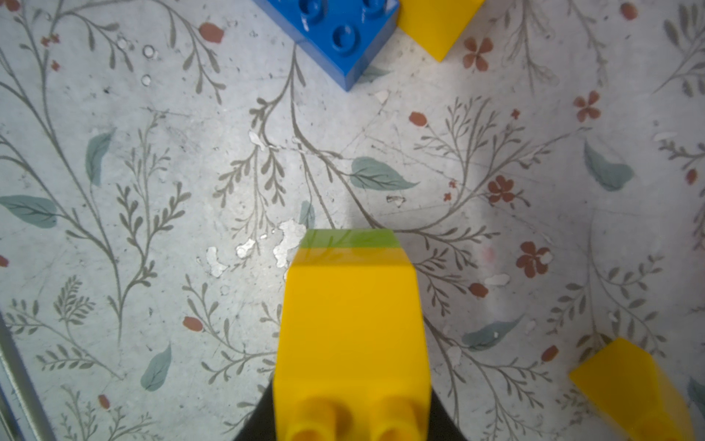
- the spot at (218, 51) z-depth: 0.112 m
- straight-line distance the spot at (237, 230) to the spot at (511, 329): 0.146 m
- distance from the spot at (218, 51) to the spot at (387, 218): 0.106 m
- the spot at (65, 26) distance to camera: 0.113 m
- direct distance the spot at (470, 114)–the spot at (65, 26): 0.190 m
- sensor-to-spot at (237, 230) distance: 0.122 m
